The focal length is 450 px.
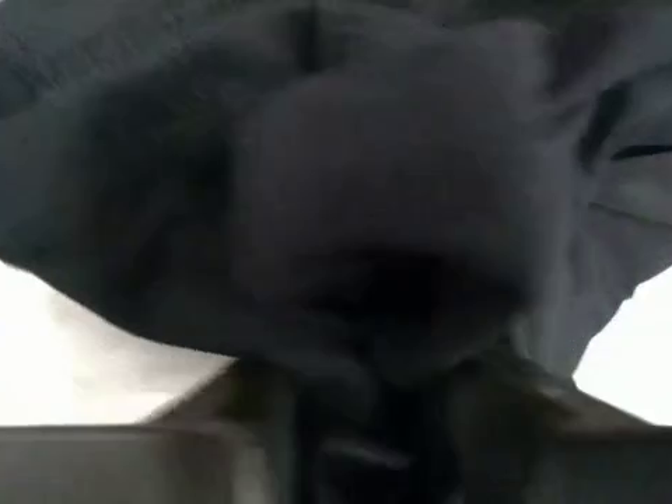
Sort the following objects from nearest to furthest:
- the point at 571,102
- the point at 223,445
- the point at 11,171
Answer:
1. the point at 223,445
2. the point at 11,171
3. the point at 571,102

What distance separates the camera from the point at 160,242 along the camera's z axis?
0.098m

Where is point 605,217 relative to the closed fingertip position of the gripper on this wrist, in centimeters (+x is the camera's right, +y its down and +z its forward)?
(8.2, -3.1, 4.1)

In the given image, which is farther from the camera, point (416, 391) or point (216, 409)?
point (416, 391)

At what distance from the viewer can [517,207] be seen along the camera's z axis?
9.9cm

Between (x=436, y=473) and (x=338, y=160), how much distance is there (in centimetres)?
6.8

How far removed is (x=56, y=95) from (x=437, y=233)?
8.3cm

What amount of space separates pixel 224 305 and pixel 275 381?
0.024 m

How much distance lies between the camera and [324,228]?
0.095 meters

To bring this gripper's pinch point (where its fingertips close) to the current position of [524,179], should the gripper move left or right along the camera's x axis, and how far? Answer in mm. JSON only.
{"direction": "right", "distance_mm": 34}

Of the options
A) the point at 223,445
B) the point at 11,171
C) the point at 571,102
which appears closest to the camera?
the point at 223,445

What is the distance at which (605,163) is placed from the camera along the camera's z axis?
14.5 centimetres

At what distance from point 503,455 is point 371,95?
0.075 meters

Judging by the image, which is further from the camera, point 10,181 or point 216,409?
point 10,181

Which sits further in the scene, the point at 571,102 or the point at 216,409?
the point at 571,102

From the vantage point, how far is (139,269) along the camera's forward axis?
0.097m

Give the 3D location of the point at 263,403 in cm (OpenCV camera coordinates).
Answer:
(-1.2, 2.5, 7.5)

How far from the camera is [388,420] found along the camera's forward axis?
0.093 metres

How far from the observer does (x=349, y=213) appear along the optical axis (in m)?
0.095

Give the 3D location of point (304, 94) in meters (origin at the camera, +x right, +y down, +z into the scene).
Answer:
(-0.007, -0.035, 0.100)

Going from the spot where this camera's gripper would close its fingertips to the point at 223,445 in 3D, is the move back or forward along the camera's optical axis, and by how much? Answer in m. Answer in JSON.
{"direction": "back", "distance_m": 0.053}

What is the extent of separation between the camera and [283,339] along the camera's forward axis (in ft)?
0.295

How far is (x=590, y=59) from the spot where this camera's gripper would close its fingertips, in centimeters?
10.4

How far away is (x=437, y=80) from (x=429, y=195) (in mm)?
26

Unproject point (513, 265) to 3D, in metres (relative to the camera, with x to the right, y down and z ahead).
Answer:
(0.038, 0.003, 0.099)

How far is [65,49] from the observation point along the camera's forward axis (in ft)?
0.291
